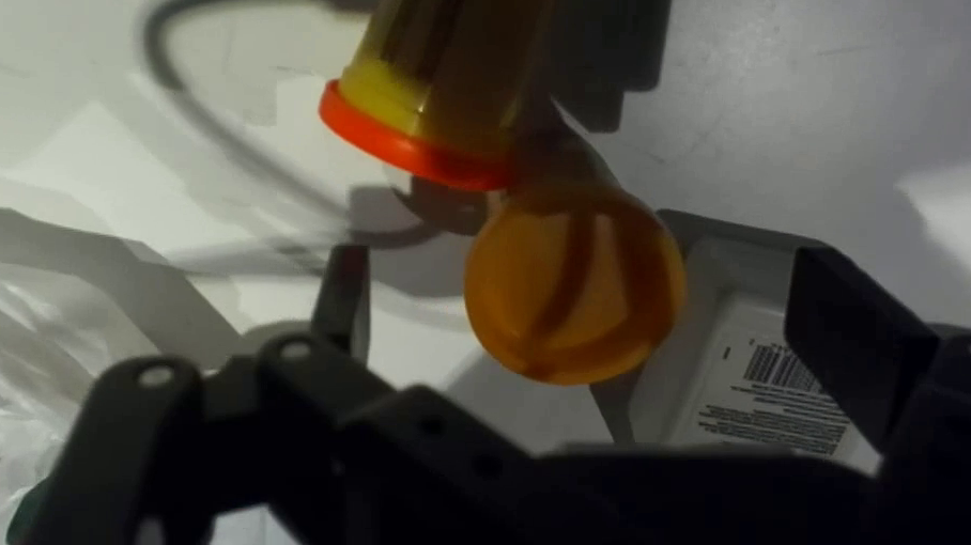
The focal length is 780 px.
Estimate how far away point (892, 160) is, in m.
0.23
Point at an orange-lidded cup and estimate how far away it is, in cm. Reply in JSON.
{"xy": [573, 283], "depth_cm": 18.7}
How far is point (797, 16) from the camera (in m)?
0.21
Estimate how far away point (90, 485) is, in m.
0.09
